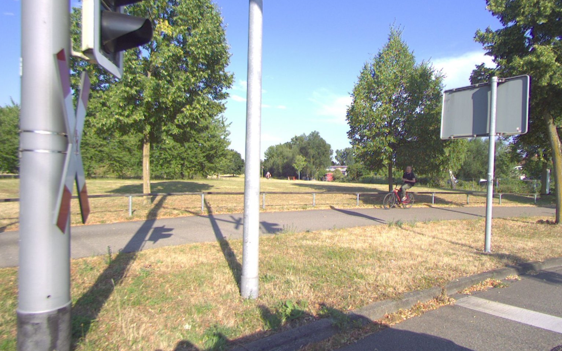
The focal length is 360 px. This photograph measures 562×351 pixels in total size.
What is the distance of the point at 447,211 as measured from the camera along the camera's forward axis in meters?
15.0

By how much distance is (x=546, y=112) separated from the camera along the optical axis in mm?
11507

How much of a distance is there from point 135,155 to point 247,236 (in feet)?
112

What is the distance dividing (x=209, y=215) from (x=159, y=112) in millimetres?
4014

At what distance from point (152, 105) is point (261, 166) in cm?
974

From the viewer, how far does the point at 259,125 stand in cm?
429

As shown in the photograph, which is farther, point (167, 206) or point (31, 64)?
point (167, 206)

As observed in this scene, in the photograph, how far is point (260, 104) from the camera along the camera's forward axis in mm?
4254

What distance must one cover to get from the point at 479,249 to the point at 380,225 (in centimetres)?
316

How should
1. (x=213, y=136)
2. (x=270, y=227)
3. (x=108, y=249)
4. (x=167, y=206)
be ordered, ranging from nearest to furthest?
(x=108, y=249) < (x=270, y=227) < (x=167, y=206) < (x=213, y=136)

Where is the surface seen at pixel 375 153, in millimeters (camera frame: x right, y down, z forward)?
(5462, -1217, 20874)

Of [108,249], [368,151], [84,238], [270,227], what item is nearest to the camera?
[108,249]

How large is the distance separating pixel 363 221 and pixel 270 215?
3.08 metres

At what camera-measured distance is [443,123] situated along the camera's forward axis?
27.7ft

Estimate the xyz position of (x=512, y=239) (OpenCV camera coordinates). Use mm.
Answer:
(5506, 1468, 8480)

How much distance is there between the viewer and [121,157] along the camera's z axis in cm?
4005

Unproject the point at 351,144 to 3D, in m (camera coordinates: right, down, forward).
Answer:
(3.98, -1.69, 20.43)

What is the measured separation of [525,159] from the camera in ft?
77.8

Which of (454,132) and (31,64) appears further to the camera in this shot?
(454,132)

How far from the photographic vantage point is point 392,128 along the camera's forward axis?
19.6 m

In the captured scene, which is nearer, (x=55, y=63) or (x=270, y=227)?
(x=55, y=63)

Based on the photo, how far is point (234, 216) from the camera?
11.6m

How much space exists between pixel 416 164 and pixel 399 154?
0.93 meters
